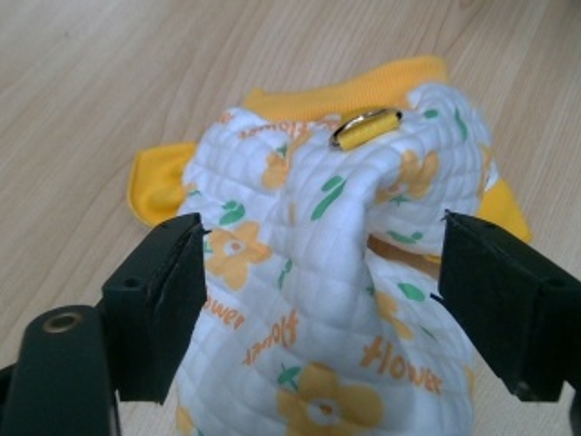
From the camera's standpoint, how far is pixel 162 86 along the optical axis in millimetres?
230

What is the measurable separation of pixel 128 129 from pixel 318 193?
14.8 centimetres

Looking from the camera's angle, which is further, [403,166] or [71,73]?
[71,73]

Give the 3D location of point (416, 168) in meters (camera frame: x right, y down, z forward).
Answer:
(0.041, -0.016, 0.130)

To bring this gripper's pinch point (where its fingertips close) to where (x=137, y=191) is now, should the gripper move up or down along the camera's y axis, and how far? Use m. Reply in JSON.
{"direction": "up", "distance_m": 0.020}

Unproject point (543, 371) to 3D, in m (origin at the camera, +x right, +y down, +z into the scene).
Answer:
(0.045, 0.028, 0.071)

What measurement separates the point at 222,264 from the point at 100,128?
0.427 feet

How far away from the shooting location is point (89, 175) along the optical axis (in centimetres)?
21.3

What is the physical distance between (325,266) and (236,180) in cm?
7.6

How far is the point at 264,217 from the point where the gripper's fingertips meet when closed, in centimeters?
5.0

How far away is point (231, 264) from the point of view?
148 millimetres

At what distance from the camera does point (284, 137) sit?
0.558 ft

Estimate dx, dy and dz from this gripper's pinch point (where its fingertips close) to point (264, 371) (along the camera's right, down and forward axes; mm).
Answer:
(-16, 40, 5)

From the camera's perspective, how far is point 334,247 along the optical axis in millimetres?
108

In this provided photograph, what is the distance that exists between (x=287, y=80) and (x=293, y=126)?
0.228 ft

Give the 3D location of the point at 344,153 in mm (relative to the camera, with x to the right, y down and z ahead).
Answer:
(17, -21, 130)

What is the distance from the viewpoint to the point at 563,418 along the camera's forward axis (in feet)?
0.584

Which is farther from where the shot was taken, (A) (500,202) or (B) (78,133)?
(B) (78,133)

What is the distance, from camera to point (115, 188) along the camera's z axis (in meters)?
0.211

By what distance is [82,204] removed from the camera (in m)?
0.208

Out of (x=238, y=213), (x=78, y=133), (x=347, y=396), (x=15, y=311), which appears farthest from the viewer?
(x=78, y=133)

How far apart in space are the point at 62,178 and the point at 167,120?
6.6 centimetres

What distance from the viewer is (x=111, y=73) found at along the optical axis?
0.764 feet

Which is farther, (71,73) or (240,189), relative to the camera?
(71,73)

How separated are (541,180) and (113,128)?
0.778 ft

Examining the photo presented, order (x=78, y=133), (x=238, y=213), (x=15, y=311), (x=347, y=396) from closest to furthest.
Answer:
(x=347, y=396) < (x=238, y=213) < (x=15, y=311) < (x=78, y=133)

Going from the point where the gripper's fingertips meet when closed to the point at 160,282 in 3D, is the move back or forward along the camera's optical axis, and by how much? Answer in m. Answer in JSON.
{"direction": "back", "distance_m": 0.040}
